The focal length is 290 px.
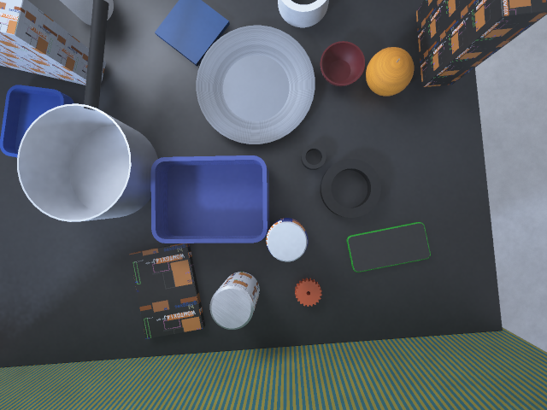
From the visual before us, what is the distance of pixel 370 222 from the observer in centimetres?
58.0

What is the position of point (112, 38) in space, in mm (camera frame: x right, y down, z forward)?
(-337, -349, 608)

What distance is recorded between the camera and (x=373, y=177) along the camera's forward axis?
0.56 m

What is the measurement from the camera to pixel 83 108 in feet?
1.65

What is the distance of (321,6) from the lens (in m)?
0.54

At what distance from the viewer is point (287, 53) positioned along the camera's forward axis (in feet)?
1.89

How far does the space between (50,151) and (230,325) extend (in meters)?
0.47

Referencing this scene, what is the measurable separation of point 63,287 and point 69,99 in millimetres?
392

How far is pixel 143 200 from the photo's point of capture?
57.6 cm

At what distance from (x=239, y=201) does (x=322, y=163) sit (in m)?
0.18

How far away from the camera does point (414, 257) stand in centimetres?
56.7

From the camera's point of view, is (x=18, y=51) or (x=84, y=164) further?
(x=84, y=164)

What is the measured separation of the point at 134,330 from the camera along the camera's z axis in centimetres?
60.3

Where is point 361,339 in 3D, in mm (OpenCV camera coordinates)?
(176, 268, 579)

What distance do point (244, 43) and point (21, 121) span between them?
497mm

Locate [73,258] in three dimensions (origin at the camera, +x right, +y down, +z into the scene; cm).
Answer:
(-42.0, 11.2, 61.0)

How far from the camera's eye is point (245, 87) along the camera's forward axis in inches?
23.20

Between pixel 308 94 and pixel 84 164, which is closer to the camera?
pixel 308 94

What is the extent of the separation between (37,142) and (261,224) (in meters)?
0.43

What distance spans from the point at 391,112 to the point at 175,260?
1.710ft
